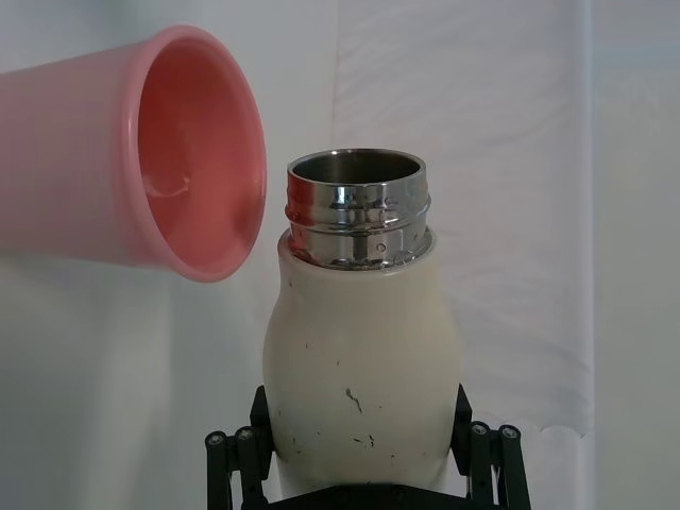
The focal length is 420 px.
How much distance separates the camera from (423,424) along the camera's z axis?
0.432ft

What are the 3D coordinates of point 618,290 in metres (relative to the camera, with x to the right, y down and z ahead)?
(0.331, 0.035, 0.498)

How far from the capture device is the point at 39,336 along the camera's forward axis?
15.1cm

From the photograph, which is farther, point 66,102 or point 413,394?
point 413,394

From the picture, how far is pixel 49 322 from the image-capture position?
155mm

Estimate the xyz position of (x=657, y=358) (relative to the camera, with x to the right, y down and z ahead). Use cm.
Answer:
(36.6, 11.3, 48.3)

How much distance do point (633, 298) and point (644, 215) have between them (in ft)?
0.33

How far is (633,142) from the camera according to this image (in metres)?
0.51

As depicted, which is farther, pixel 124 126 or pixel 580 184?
pixel 580 184

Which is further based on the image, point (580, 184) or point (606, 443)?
point (606, 443)

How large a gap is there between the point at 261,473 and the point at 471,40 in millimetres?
502

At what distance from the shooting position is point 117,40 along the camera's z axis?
0.18 m

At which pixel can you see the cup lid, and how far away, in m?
[160,159], 0.145 m

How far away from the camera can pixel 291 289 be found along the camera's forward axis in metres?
0.12

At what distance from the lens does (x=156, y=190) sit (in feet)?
0.48

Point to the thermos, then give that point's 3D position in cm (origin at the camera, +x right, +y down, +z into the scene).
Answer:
(361,362), at (0.5, 2.9, 12.0)

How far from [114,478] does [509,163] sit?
1.460 feet

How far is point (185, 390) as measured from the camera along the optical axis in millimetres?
239

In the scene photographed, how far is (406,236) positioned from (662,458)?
545mm
